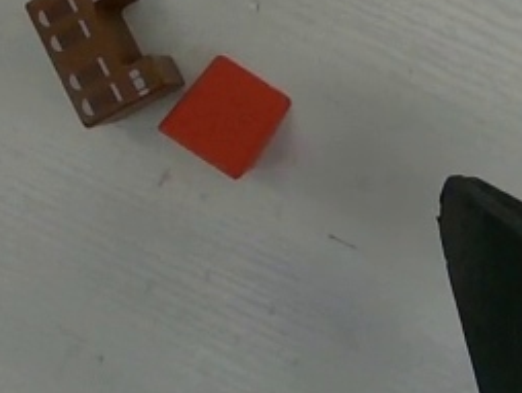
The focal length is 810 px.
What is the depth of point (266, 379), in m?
0.266
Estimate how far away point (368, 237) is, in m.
0.259
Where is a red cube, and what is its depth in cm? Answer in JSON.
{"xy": [227, 118], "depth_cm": 25.3}
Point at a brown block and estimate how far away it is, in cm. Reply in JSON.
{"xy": [114, 79], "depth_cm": 24.6}
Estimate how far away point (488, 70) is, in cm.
25.2
